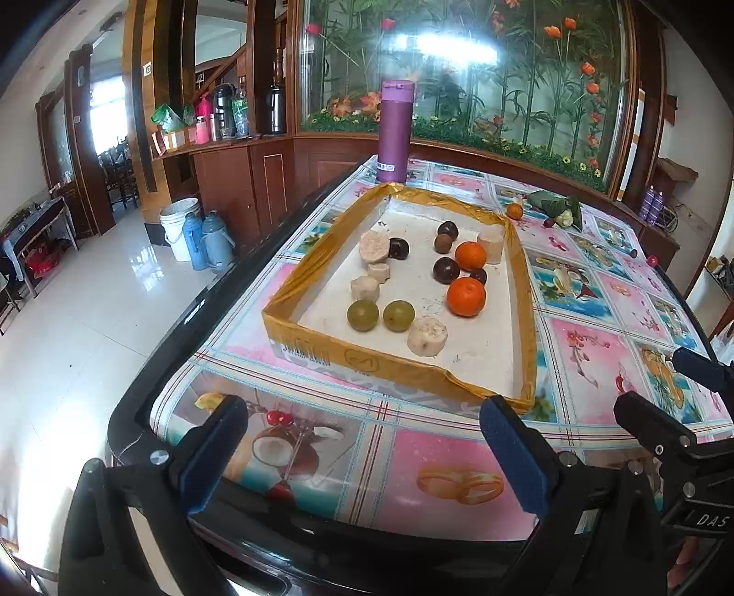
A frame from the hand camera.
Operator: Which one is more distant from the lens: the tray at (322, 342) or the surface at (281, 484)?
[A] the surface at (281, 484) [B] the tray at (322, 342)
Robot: [B]
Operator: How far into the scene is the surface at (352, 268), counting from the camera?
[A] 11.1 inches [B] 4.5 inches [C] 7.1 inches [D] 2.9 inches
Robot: [A]
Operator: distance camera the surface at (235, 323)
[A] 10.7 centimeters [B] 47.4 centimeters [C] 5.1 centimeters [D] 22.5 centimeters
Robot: [D]
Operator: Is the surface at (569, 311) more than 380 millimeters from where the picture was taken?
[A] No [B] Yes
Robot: [A]
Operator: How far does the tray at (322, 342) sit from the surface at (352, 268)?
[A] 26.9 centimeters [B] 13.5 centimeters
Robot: [B]
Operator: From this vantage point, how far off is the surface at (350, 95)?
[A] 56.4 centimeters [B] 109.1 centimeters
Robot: [B]
